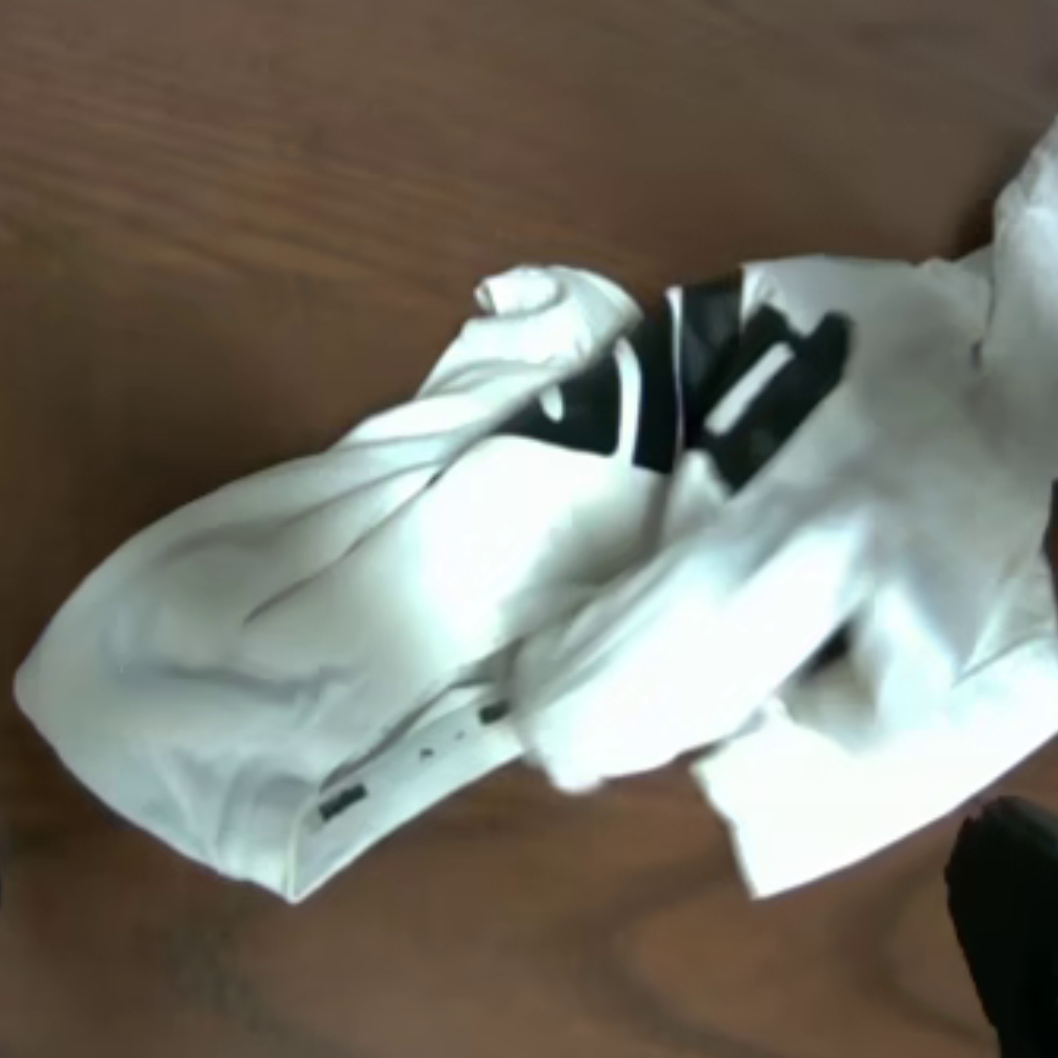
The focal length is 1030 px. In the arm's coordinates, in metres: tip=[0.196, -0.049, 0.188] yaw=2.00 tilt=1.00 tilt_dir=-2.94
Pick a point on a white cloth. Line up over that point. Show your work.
White cloth: at (494, 585)
Going straight down, the gripper lands at: (209, 976)
Offset right in the picture ≈ 0.067 m
Offset up in the picture ≈ 0.107 m
Picture right, in the arm's axes = (cos(yaw), sin(yaw)) = (cos(2.00), sin(2.00)) = (-0.416, 0.909)
Picture up, in the arm's axes = (-sin(yaw), cos(yaw)) = (-0.909, -0.416)
Move = offset right × picture right + offset up × picture up = 0.067 × (-0.416, 0.909) + 0.107 × (-0.909, -0.416) = (-0.125, 0.016) m
Target = tip + move = (0.196, -0.049) + (-0.125, 0.016) = (0.071, -0.033) m
Length of the move = √((-0.125)² + 0.016²) = 0.126 m
Lined up before moving (within 0.02 m)? 0.126 ≥ 0.02, so no
